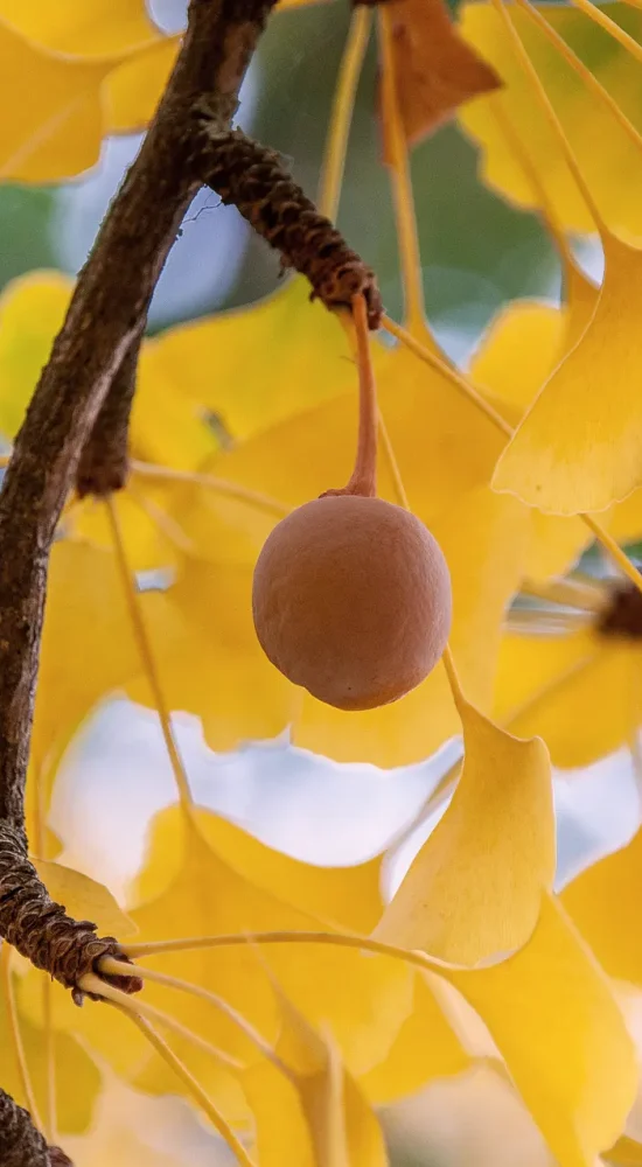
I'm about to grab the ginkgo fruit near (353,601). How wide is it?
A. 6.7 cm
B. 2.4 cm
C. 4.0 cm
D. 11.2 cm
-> B
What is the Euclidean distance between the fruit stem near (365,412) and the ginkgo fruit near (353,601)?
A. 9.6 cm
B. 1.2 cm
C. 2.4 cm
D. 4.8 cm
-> C
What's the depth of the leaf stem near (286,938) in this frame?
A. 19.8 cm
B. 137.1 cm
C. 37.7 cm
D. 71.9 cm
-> A
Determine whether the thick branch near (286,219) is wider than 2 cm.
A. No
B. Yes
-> A
